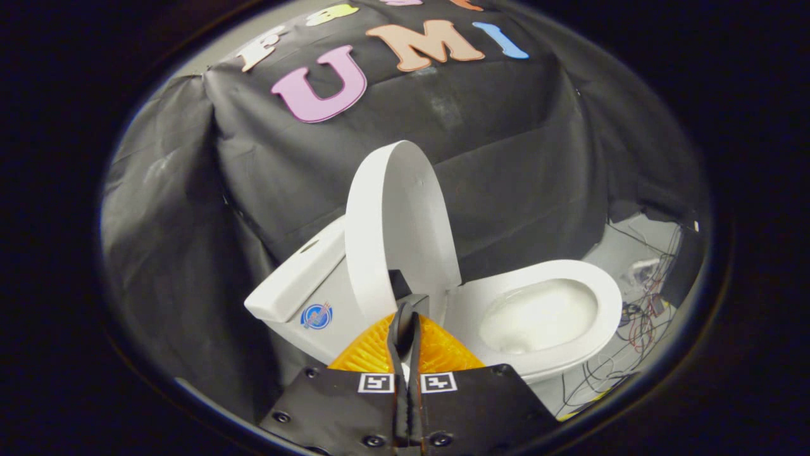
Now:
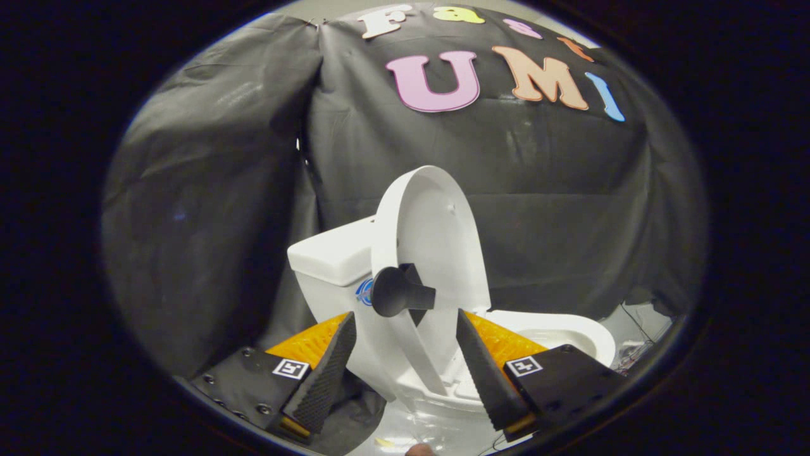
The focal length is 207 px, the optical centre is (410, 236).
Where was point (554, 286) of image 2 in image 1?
[527, 235]
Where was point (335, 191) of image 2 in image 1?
[275, 230]
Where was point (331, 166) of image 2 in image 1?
[262, 206]
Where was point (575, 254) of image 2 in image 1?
[533, 198]
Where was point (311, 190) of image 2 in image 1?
[255, 238]
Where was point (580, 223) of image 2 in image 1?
[524, 167]
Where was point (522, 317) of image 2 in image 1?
[502, 281]
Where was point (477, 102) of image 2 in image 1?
[368, 91]
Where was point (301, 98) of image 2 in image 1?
[206, 155]
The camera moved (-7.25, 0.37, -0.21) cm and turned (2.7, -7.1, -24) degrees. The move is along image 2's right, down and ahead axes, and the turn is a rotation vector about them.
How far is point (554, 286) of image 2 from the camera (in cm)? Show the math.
Same point in image 1: (527, 235)
Lens distortion: too large to triangulate
Depth by eye ~ 64.1 cm
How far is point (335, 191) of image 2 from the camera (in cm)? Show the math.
Same point in image 1: (275, 230)
Lens distortion: too large to triangulate
Depth by eye ~ 61.7 cm
